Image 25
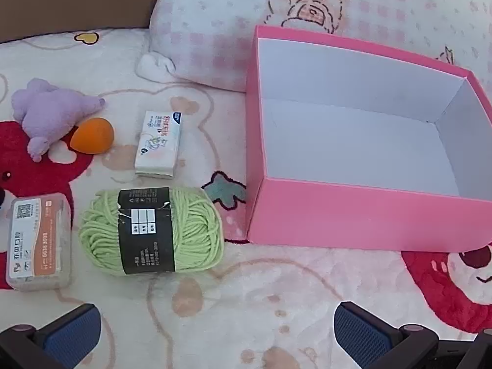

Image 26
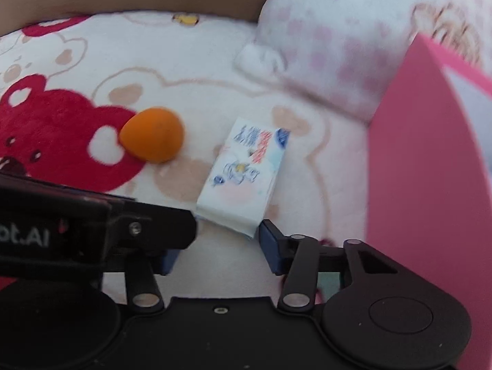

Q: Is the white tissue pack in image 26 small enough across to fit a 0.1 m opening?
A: yes
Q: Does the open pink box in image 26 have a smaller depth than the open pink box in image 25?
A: yes
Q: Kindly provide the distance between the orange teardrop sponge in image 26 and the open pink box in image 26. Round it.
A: approximately 0.17 m
